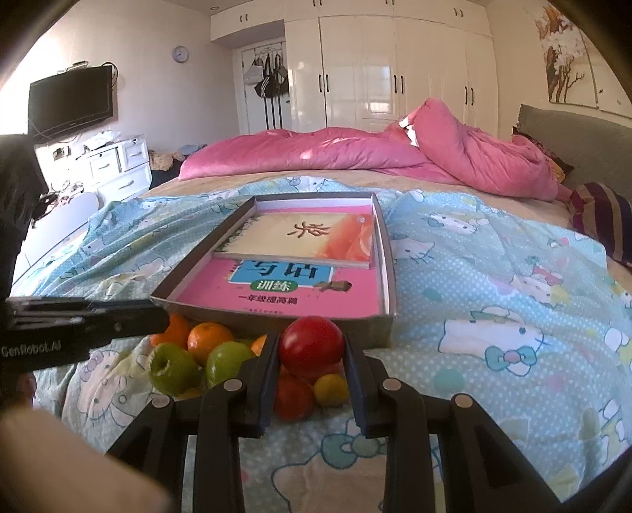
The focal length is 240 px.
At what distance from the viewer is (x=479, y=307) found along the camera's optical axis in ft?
0.68

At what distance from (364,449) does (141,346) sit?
0.678ft

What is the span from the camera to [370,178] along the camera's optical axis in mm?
622

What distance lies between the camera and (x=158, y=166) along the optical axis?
4.661 ft

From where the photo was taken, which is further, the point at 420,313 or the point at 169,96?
the point at 169,96

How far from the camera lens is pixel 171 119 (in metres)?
1.72

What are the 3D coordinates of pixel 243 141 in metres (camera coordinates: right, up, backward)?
(-0.302, 0.579, -0.894)

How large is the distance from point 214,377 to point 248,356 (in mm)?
26

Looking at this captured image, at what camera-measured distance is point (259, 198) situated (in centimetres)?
43.5

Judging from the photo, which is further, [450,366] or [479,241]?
[479,241]

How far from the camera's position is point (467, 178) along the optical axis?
0.56m

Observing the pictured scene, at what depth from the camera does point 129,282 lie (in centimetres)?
24.5

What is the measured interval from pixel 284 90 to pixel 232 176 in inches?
108.24

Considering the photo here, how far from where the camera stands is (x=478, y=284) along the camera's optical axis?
21.2 centimetres

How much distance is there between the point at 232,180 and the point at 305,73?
2.35 metres

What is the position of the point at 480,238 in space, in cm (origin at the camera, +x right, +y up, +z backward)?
(25.2, 5.8, -30.2)

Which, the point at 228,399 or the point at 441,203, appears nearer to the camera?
the point at 228,399

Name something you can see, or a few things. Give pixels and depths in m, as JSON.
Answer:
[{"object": "red tomato", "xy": [310, 342], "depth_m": 0.102}, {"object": "rumpled quilt", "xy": [355, 154], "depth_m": 0.691}, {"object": "grey box", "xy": [386, 253], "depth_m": 0.241}, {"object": "pink book", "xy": [276, 292], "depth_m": 0.240}, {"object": "bedsheet", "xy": [494, 276], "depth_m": 0.211}]
